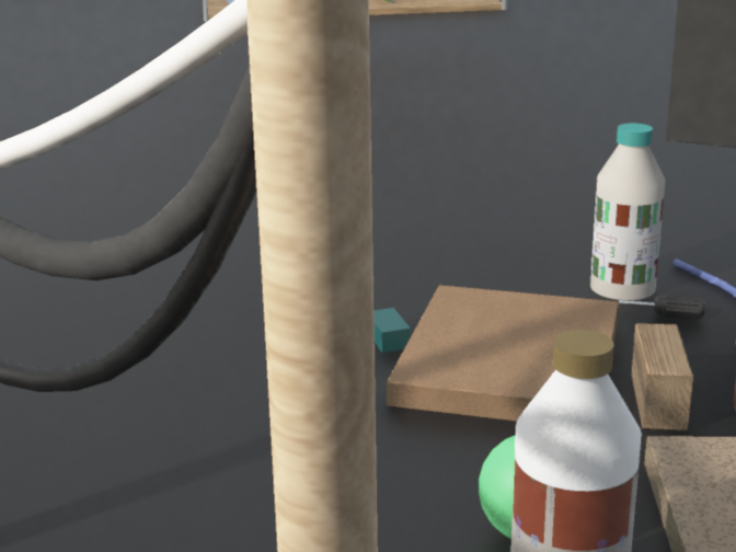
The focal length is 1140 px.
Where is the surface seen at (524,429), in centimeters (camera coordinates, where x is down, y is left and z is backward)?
(8.0, -8.1, -58.8)

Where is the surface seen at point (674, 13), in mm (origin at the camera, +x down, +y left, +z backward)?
(-544, -635, -2353)

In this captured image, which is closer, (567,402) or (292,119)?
(292,119)

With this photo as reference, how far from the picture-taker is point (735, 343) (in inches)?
37.15

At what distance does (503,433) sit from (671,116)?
1.482ft

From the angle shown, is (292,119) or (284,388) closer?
(292,119)

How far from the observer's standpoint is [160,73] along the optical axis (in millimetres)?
307

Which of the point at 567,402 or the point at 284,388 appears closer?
the point at 284,388

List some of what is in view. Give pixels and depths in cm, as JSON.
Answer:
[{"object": "box", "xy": [489, 349], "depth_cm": 89.3}, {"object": "bottle", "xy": [628, 218], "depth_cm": 99.8}, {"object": "block", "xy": [662, 377], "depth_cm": 80.0}]

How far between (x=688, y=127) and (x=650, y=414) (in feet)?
1.330

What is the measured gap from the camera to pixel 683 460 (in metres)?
0.736

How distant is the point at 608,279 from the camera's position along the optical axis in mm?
1027

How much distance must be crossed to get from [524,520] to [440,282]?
490 millimetres

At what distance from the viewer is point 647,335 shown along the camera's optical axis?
2.802 ft

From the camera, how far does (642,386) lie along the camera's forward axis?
826 millimetres

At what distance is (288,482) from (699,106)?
35.18 inches

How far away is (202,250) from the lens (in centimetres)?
31.9

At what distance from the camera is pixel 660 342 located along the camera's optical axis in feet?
2.767
